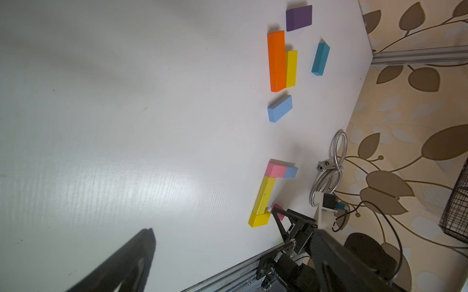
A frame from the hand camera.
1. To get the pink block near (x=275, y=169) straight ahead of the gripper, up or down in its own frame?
down
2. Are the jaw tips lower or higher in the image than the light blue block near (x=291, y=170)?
lower
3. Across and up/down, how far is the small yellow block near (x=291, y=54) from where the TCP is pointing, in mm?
106 millimeters right; 93 millimeters up
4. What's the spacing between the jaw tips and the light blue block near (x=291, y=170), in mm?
about 358 millimeters
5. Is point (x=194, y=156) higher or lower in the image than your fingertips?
higher
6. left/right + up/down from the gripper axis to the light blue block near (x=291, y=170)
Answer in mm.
149 millimeters right; 157 millimeters down
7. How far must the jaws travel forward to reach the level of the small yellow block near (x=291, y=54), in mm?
about 274 millimeters
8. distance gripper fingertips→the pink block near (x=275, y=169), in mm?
about 293 millimeters
